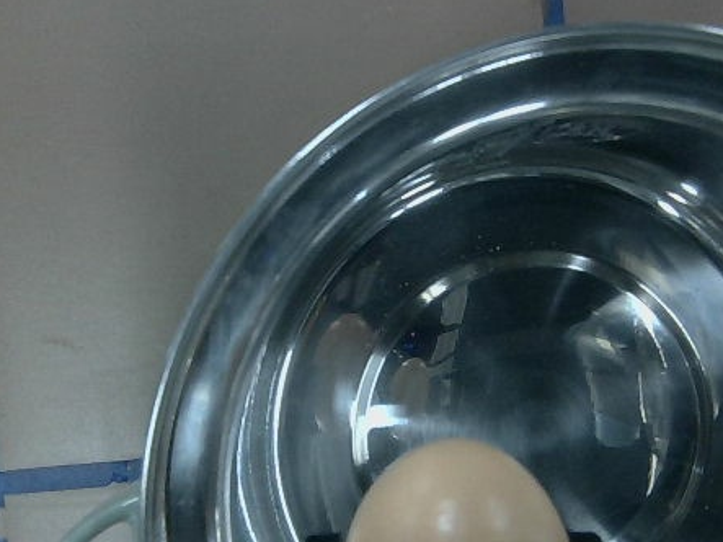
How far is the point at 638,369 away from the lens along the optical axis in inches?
10.99

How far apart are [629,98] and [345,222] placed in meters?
0.082

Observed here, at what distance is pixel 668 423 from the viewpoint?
0.279 m

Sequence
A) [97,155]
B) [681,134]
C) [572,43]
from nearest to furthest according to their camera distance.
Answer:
[572,43]
[681,134]
[97,155]

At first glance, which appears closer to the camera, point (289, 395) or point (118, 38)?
point (289, 395)

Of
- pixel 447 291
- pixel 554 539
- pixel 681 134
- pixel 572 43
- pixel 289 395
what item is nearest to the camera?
pixel 554 539

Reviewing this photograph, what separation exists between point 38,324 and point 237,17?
147 mm

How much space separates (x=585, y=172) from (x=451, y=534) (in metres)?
0.159

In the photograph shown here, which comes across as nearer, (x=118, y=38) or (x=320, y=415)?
(x=320, y=415)

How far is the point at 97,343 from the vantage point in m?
0.309

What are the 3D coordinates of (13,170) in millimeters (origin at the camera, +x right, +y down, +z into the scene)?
(-138, -40, 308)

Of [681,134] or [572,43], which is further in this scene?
[681,134]

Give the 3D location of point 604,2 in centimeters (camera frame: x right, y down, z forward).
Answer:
(10.2, -11.3, 32.0)

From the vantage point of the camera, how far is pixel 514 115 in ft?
0.649

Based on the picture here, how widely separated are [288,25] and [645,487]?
23.0 centimetres

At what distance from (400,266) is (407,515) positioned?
140 millimetres

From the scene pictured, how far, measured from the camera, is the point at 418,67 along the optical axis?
12.44 inches

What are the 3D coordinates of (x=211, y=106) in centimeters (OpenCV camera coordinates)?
(-6.0, -6.6, 31.2)

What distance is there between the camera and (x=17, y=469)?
30.7 cm

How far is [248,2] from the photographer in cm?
31.3

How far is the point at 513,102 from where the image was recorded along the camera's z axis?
19.4 cm

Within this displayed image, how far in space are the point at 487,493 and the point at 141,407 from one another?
0.681 ft

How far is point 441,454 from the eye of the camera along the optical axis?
144mm
